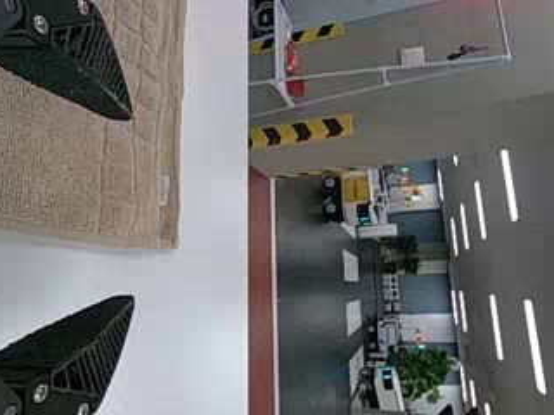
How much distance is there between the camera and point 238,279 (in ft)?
1.644

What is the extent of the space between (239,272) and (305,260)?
3684 millimetres

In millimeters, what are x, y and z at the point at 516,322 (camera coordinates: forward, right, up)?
(6102, 3933, -1890)

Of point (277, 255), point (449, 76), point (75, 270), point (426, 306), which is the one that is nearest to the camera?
point (75, 270)

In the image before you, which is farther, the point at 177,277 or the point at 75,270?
the point at 177,277

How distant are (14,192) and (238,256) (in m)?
0.312

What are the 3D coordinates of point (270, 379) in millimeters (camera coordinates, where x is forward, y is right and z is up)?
(2816, -46, -1292)

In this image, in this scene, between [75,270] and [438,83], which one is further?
[438,83]

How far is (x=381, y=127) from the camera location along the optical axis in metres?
2.141

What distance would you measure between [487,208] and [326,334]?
4.837 meters

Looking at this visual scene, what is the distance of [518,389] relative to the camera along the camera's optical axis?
6.279 meters

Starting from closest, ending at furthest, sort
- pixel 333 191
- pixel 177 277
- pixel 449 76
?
pixel 177 277, pixel 449 76, pixel 333 191

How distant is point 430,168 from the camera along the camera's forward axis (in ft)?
43.123

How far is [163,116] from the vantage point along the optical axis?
364 millimetres

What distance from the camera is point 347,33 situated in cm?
226.8

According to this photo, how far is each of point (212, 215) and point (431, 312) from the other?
602.65 inches

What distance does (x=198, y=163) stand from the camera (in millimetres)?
433

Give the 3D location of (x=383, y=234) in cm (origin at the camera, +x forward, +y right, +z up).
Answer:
(908.2, 257.3, -64.8)

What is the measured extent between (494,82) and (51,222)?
2.200 meters

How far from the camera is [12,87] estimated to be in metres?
0.226

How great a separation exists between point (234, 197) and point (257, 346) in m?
2.341

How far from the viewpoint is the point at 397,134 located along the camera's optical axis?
223.9 centimetres

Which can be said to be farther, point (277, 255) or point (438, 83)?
point (277, 255)
